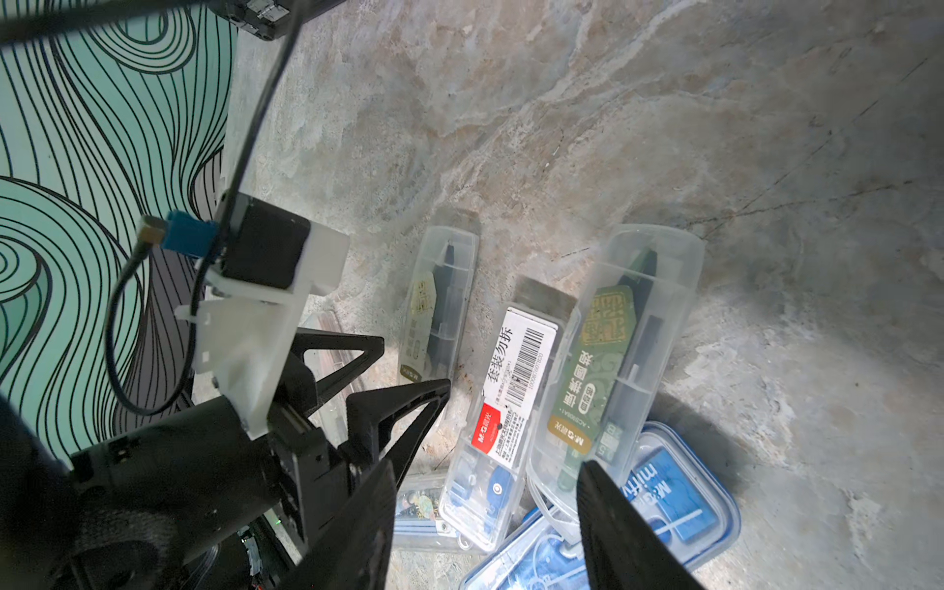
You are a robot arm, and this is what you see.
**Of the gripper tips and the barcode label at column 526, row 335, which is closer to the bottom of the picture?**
The gripper tips.

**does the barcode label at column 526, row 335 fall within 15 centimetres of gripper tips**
Yep.

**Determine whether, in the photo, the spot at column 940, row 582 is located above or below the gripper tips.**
Below.

